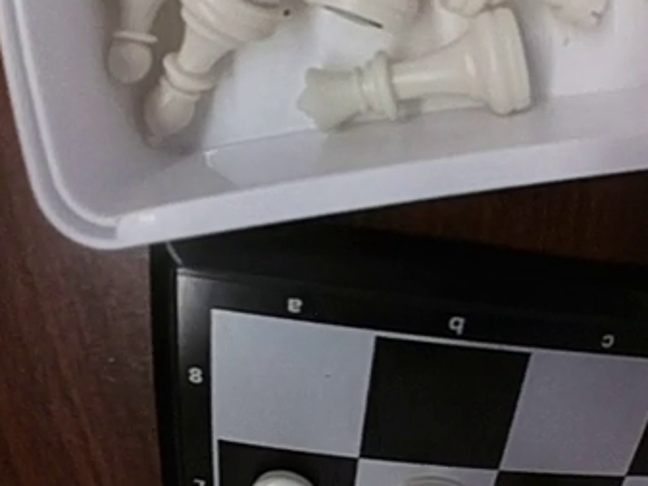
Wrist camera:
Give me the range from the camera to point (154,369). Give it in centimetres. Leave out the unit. 13.6
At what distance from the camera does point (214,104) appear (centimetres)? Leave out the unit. 12.4
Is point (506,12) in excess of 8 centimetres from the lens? Yes
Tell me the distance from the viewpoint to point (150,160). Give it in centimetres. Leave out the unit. 12.0
